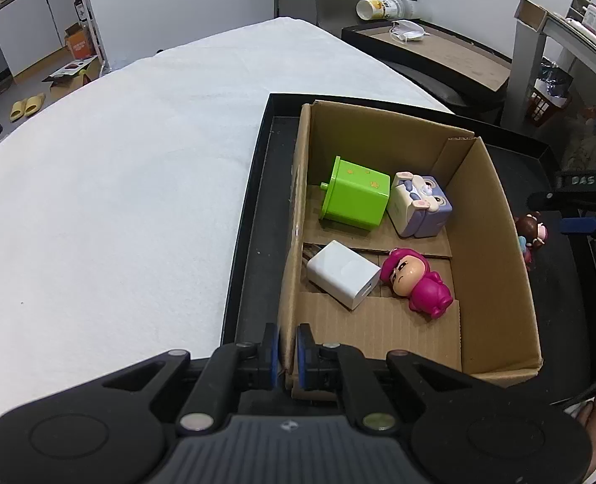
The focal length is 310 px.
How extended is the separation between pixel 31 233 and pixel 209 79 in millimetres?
329

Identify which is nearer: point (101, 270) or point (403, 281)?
point (403, 281)

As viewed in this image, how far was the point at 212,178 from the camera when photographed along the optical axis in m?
0.305

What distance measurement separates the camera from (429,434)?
0.168ft

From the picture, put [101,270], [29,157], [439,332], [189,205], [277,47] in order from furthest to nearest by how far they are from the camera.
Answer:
[277,47], [29,157], [189,205], [101,270], [439,332]

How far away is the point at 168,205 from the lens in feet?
0.936

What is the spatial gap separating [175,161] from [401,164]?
235 millimetres

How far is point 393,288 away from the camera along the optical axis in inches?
8.76

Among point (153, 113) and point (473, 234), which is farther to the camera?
point (153, 113)

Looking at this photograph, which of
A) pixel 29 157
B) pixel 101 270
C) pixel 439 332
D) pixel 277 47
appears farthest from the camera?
pixel 277 47

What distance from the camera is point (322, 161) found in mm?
260

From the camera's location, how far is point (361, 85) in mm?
413

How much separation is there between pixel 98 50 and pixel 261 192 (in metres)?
1.560

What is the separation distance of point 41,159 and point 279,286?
0.398 metres

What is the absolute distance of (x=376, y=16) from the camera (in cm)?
62.3

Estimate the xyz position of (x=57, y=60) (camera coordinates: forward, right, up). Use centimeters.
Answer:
(144.0, -169.7, 133.7)

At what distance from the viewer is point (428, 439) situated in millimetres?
49

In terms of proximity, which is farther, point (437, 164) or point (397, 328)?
point (437, 164)

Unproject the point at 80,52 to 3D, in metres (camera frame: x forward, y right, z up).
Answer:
(1.275, -1.288, 1.172)

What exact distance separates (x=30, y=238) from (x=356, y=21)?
0.838 m

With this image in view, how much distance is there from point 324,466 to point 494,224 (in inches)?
8.24

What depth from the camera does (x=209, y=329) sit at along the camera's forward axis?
0.224 meters

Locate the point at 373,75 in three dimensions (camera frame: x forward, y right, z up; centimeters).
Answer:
(43.2, 12.0, 26.2)
